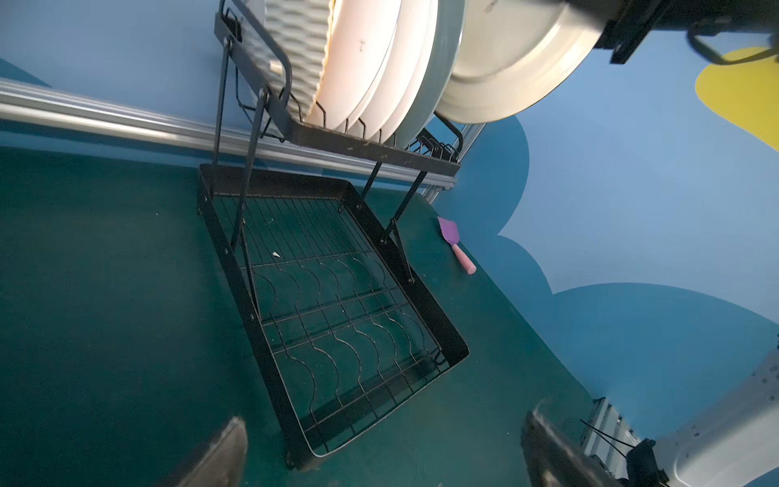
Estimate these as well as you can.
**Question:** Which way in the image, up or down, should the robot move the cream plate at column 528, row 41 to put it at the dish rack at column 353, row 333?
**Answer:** down

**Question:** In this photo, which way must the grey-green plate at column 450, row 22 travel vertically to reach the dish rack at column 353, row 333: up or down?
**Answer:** down

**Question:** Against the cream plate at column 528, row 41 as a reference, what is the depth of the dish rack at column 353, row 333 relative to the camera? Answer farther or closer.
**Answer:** farther

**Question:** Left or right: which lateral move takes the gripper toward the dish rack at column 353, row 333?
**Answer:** left

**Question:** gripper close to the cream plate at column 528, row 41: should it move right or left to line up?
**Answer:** right

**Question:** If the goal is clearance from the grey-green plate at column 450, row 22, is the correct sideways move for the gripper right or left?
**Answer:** left

